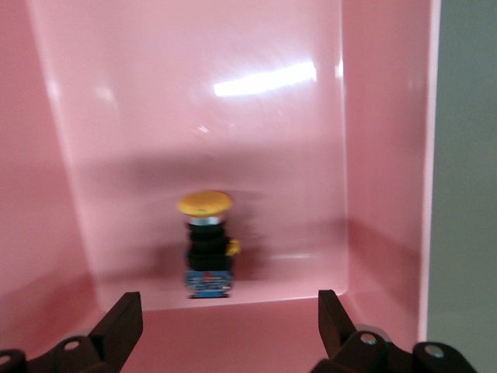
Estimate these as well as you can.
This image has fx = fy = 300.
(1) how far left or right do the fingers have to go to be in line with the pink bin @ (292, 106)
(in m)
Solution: 0.04 metres right
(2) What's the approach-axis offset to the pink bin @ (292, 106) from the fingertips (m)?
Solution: 0.08 metres
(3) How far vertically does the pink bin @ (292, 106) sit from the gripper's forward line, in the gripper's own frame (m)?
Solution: 0.11 metres up
